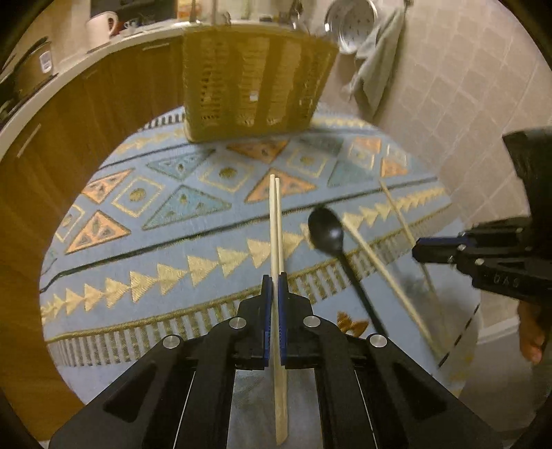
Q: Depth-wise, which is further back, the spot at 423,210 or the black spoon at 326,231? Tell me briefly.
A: The spot at 423,210 is farther.
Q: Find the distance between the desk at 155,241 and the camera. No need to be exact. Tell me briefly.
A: About 17 centimeters.
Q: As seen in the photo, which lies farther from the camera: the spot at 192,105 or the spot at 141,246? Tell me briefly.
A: My answer is the spot at 192,105.
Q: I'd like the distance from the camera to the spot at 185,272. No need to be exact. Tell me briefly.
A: The camera is 16 centimeters from the spot at 185,272.
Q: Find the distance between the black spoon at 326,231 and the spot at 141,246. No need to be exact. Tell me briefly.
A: Estimated: 17 centimeters.
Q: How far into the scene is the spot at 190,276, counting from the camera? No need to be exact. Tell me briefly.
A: 16 centimeters or so.
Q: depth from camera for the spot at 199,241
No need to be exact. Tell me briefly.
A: It's roughly 18 centimeters from the lens.
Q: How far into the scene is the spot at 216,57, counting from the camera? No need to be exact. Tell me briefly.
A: I'd estimate 15 centimeters.
